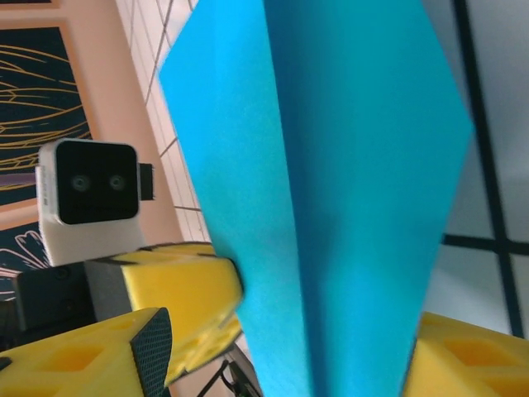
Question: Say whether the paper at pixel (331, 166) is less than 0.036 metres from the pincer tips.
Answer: No

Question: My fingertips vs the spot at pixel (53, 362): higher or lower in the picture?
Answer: Higher

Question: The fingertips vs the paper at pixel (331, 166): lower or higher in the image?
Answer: Lower

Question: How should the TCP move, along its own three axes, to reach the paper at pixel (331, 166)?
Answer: Right by 0.015 metres, up by 0.044 metres, forward by 0.009 metres

